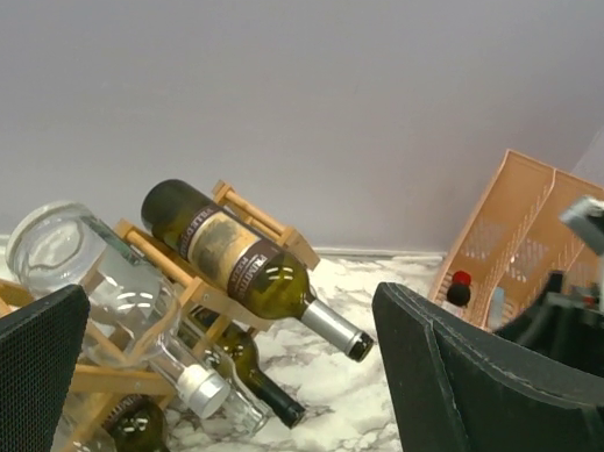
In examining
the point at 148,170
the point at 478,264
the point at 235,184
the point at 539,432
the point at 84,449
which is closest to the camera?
the point at 539,432

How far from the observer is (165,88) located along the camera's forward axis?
72.6cm

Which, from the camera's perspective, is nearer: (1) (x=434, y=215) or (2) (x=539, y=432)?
(2) (x=539, y=432)

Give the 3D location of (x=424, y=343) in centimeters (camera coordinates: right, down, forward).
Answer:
(2.6, 2.6, 11.2)

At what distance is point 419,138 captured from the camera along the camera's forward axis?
0.917m

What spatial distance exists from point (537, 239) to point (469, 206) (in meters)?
0.155

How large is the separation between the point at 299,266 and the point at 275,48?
0.374 m

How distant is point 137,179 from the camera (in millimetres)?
803

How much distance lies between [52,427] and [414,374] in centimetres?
8.9

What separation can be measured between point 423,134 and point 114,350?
2.190ft

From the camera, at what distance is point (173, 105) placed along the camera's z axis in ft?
2.445

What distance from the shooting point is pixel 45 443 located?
114mm

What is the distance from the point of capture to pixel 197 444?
0.592 metres

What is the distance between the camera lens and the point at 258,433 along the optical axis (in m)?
0.628

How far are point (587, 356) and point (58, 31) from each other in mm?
674

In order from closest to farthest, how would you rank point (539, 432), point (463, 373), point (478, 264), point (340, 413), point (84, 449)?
point (539, 432), point (463, 373), point (84, 449), point (340, 413), point (478, 264)

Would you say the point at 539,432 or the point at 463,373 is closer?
the point at 539,432

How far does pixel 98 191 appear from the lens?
79.6 cm

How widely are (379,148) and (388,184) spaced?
8.5cm

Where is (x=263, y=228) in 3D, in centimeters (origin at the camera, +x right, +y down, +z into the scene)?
(-4.8, 0.3, 61.1)

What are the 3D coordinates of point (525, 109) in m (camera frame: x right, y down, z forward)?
(0.400, -0.210, 0.947)

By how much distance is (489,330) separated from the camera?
91.6cm

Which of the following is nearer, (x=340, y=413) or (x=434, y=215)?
(x=340, y=413)
